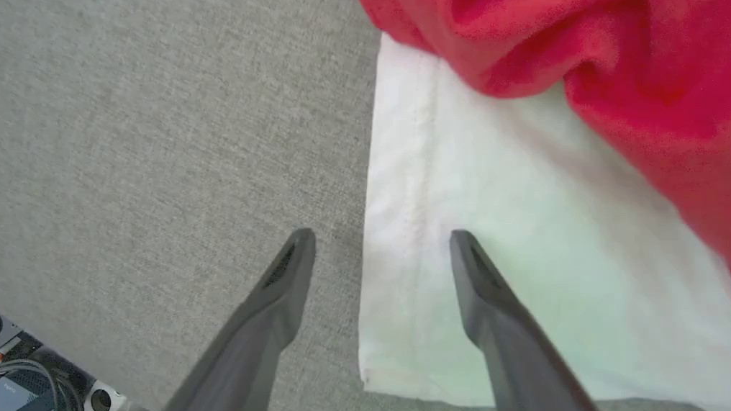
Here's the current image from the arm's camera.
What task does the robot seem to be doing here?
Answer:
Handling or folding cloth
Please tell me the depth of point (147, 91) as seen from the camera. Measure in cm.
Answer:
12.4
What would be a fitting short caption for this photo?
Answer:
Gripper above red and white fabric
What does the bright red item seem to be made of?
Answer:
Soft fabric, perhaps fleece
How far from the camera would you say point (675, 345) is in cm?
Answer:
9.8
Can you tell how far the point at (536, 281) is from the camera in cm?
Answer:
10.4
